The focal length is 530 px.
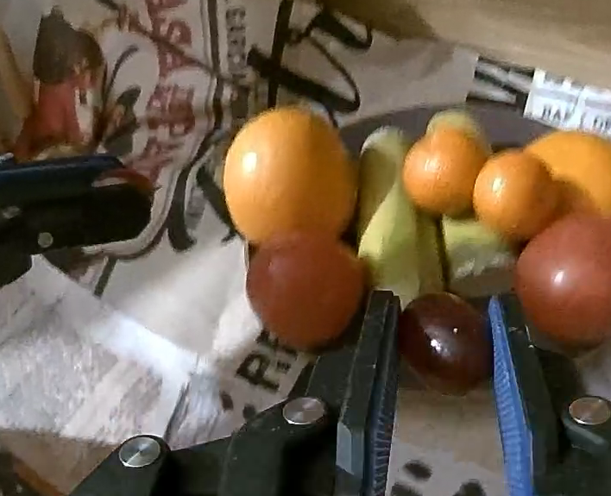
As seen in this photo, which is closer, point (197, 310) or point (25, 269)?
point (25, 269)

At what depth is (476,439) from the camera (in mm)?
188

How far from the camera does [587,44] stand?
11.52 inches

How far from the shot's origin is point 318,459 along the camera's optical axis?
0.254ft

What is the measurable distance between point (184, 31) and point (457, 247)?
0.23 meters

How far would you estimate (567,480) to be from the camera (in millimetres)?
66

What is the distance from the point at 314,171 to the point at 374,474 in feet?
0.53

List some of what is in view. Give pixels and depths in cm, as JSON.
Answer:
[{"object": "plate", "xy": [514, 125], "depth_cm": 28.8}]

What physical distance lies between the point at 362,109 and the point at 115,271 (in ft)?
0.65

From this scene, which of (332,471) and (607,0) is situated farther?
(607,0)

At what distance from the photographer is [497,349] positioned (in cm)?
10.3

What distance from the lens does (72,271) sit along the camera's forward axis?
11.75 inches

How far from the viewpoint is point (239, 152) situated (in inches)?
9.09

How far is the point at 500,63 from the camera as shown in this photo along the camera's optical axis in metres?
0.33

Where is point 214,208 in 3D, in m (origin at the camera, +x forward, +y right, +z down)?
(0.315, -0.055, -0.022)

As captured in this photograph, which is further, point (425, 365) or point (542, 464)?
point (425, 365)

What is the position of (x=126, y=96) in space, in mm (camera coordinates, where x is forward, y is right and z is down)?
(384, -142, -110)

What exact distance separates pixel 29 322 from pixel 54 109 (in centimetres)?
20.3
